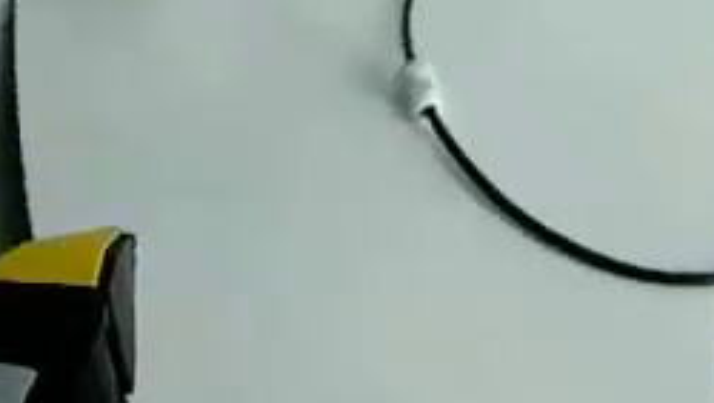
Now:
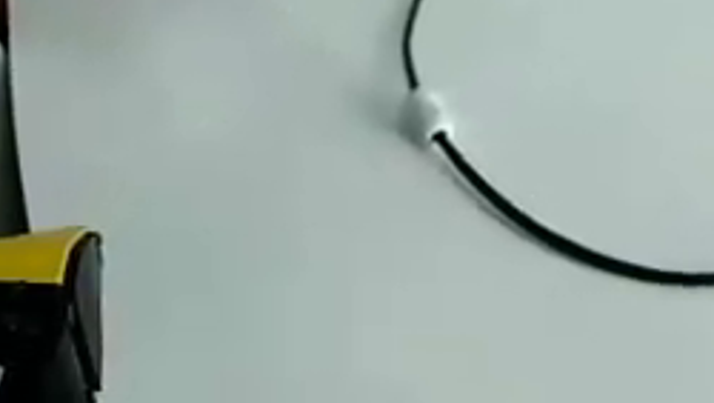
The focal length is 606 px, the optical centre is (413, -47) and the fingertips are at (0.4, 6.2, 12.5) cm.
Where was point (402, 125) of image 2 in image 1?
[395, 98]
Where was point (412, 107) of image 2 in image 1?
[406, 79]
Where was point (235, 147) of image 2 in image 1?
[237, 106]
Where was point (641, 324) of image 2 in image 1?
[617, 321]
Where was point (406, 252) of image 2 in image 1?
[395, 227]
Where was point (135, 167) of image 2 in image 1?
[133, 120]
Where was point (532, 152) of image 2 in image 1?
[521, 134]
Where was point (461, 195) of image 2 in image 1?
[447, 174]
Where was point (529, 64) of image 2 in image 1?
[527, 43]
